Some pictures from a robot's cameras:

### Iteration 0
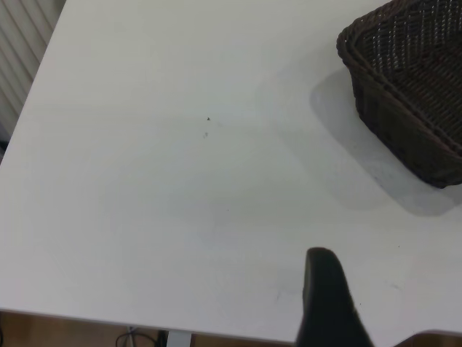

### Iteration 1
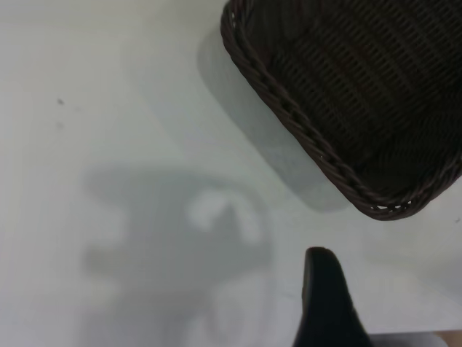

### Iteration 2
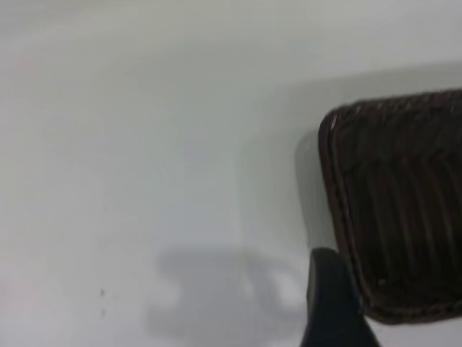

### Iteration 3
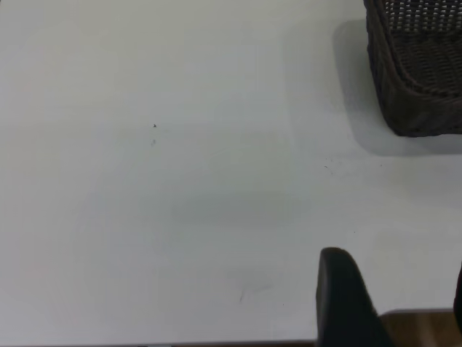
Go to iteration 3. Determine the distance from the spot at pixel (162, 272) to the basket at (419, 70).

37.1 cm

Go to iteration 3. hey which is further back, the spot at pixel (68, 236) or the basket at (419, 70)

the basket at (419, 70)

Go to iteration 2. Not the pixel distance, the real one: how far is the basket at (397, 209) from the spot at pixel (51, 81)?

41.6 cm

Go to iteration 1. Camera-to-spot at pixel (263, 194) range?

40.2 cm

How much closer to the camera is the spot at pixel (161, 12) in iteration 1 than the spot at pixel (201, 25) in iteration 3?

17.1 cm

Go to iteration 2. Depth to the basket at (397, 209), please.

47.2 cm

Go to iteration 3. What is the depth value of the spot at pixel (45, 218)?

45.1 cm

